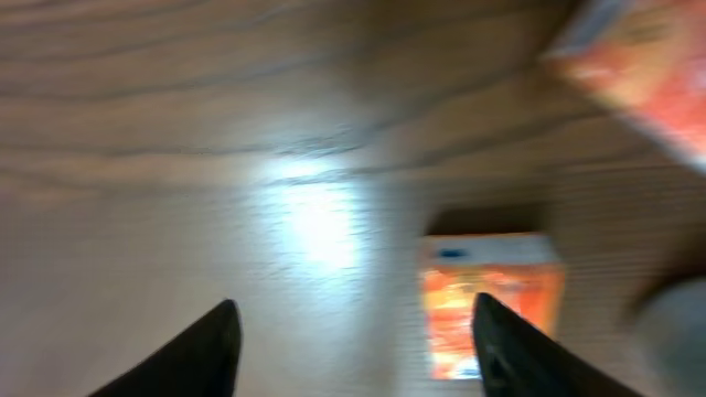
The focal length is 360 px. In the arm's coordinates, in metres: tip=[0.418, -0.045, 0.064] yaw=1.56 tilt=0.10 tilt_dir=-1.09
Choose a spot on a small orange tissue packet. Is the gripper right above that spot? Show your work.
Small orange tissue packet: at (503, 265)
Spot straight below the gripper: (365, 198)
Gap right in the picture ≈ 0.057 m
Gap up in the picture ≈ -0.015 m
Picture right, in the arm's axes = (cos(yaw), sin(yaw)) = (cos(1.56), sin(1.56)) = (0.011, 1.000)
Picture up, in the arm's axes = (-sin(yaw), cos(yaw)) = (-1.000, 0.011)
Move = gap right · picture right + gap up · picture up = 0.057 · (0.011, 1.000) + (-0.015) · (-1.000, 0.011) = (0.016, 0.057) m
Goal = tip + move = (0.418, -0.045) + (0.016, 0.057) = (0.434, 0.012) m
Length of the move = √(0.016² + 0.057²) = 0.059 m
Lined up (within 0.02 m)? 0.059 ≥ 0.02, so no
